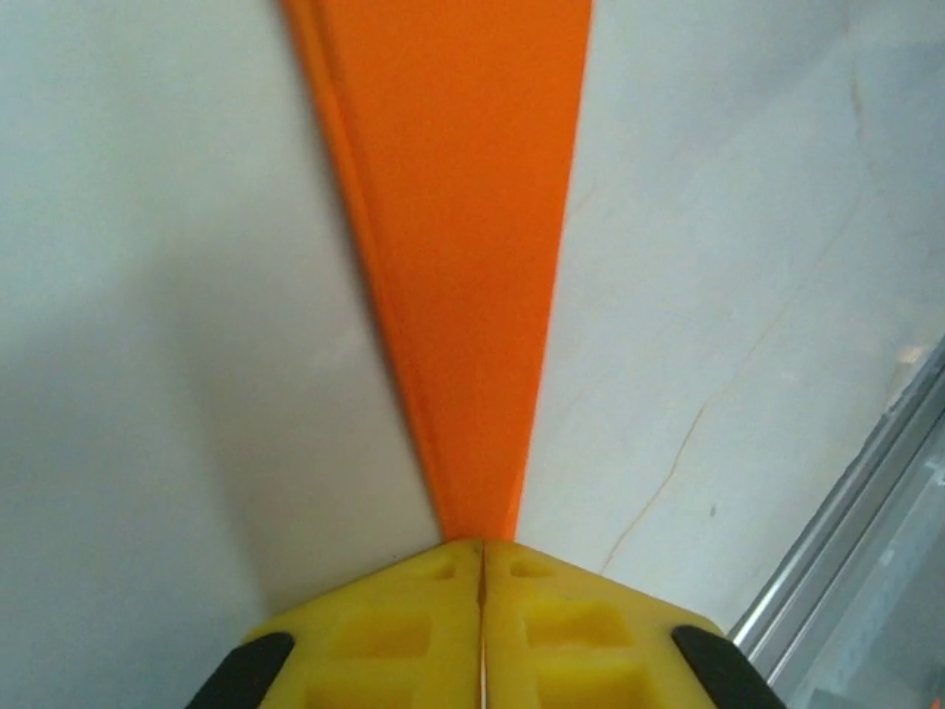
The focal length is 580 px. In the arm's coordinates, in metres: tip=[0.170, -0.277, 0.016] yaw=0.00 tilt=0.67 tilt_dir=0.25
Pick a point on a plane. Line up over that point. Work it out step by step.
Plane: pixel (459, 265)
Spot straight below the gripper: (474, 563)
Error right in the picture ≈ -0.003 m
Error up in the picture ≈ 0.050 m
Picture right, in the arm's axes = (cos(yaw), sin(yaw)) = (cos(0.00), sin(0.00)) = (1.000, 0.000)
Picture up, in the arm's axes = (-sin(yaw), cos(yaw)) = (0.000, 1.000)
Move = error right × picture right + error up × picture up = -0.003 × (1.000, 0.000) + 0.050 × (0.000, 1.000) = (-0.003, 0.050) m
New position = tip + move = (0.170, -0.277) + (-0.003, 0.050) = (0.167, -0.227) m
Length of the move = √((-0.003)² + 0.050²) = 0.050 m
Lined up already (within 0.02 m)? 0.050 ≥ 0.02, so no
